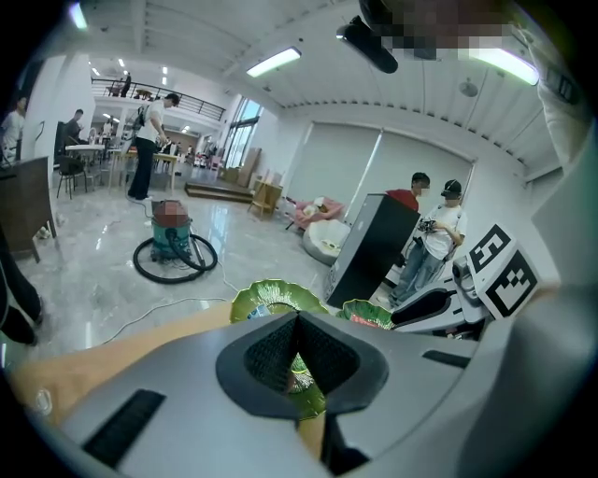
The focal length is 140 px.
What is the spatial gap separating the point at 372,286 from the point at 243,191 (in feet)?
11.781

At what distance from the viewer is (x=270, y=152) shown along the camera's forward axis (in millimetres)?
3525

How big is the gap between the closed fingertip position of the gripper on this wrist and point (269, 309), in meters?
0.192

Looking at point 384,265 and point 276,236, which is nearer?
point 384,265

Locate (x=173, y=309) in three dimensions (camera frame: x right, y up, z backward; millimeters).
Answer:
(-756, -422, -646)

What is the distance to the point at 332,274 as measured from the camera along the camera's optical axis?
1.391m

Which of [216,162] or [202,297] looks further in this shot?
[216,162]

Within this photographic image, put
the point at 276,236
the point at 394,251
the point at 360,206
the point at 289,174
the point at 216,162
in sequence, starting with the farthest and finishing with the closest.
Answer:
1. the point at 216,162
2. the point at 289,174
3. the point at 360,206
4. the point at 276,236
5. the point at 394,251

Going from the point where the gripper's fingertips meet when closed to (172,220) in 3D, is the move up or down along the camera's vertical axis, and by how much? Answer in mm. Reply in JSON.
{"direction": "up", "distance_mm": 203}

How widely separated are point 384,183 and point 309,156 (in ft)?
5.922

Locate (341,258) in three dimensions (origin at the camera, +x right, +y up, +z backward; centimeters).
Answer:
(43.8, -17.1, -133.9)

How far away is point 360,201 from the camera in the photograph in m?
2.499

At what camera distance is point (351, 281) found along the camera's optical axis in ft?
3.742

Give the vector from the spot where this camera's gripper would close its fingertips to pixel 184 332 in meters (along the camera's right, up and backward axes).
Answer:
(-0.292, -0.181, -0.152)

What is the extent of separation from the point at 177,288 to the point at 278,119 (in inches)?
177.98

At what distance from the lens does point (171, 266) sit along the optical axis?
90.2 cm

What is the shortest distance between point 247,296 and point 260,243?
1.628 m

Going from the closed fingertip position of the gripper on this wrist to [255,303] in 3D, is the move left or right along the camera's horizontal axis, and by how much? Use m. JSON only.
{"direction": "left", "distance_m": 0.090}

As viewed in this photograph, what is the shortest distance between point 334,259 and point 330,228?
610mm

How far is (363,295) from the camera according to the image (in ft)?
3.855

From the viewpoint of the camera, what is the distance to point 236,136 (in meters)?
5.045

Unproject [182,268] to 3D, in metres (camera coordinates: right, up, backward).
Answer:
(-0.922, -0.224, -0.946)

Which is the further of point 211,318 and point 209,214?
point 209,214

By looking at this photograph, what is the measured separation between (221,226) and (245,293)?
1871 millimetres

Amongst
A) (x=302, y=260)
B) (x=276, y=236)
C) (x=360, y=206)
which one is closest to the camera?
(x=302, y=260)

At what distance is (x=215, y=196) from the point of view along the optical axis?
2.823 m

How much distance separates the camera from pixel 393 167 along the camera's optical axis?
6.771 feet
